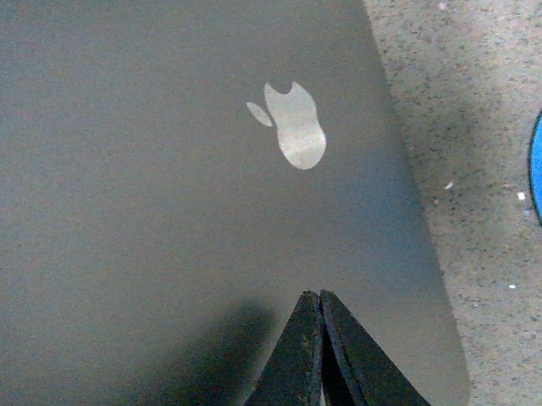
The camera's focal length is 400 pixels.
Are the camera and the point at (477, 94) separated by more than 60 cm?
no
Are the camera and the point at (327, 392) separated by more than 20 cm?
no
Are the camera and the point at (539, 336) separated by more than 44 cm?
no
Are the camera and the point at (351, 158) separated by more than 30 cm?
no
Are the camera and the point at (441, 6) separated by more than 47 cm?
no
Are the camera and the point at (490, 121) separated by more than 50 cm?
no
